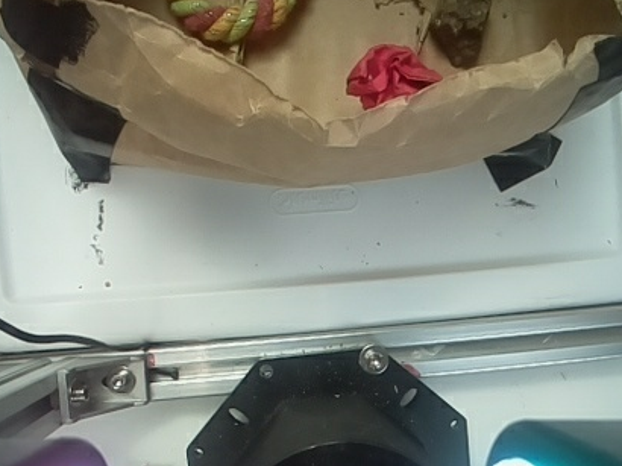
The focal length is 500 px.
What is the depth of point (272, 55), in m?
0.288
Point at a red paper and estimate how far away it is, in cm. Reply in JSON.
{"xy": [390, 76], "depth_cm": 24.9}
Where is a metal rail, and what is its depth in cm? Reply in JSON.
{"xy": [460, 348], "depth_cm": 29.4}
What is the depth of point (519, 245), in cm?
29.3
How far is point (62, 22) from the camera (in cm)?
14.5
